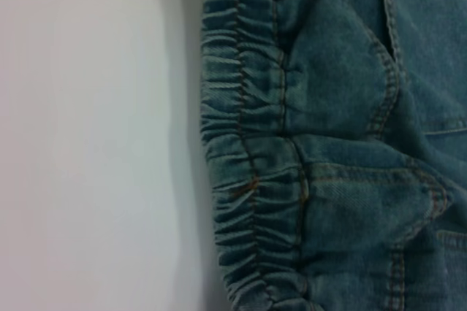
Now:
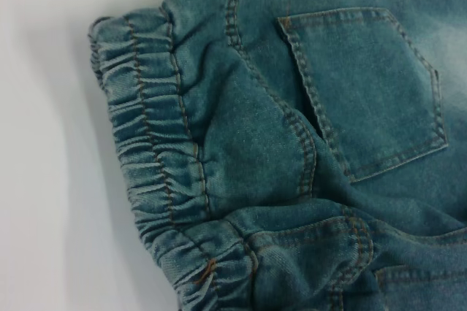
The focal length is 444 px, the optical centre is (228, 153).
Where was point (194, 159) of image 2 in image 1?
[277, 65]
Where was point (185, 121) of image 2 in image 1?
[274, 27]
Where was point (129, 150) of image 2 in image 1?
[213, 41]
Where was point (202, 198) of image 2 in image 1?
[278, 108]
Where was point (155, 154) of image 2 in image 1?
[237, 51]
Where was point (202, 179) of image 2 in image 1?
[282, 87]
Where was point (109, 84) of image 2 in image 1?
out of view
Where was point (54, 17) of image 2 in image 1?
out of view
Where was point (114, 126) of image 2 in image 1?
[205, 12]
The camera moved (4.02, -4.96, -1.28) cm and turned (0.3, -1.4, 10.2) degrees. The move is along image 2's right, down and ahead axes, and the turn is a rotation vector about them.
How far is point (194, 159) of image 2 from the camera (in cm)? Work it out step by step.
Same point in image 1: (277, 65)
Lens distortion: small
Without the rotation = (277, 65) rotated by (-0.3, 1.4, -10.2) degrees = (272, 59)
Disparity in y = 59 - 159 = -100 px
Pixels from centre = 59 - 153 = -94 px
Depth = (focal length × move down - pixels from centre × move ahead) / disparity = (444 × (-4.96) - (-94) × (-1.28)) / (-100) = (-2202.24 - 120.32) / (-100) = -2322.56 / (-100) = 23.2 cm
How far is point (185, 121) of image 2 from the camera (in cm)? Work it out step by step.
Same point in image 1: (274, 27)
Lens distortion: small
Without the rotation = (274, 27) rotated by (-0.3, 1.4, -10.2) degrees = (262, 22)
Disparity in y = 22 - 121 = -99 px
Pixels from centre = 22 - 153 = -131 px
Depth = (focal length × move down - pixels from centre × move ahead) / disparity = (444 × (-4.96) - (-131) × (-1.28)) / (-99) = (-2202.24 - 167.68) / (-99) = -2369.92 / (-99) = 23.9 cm
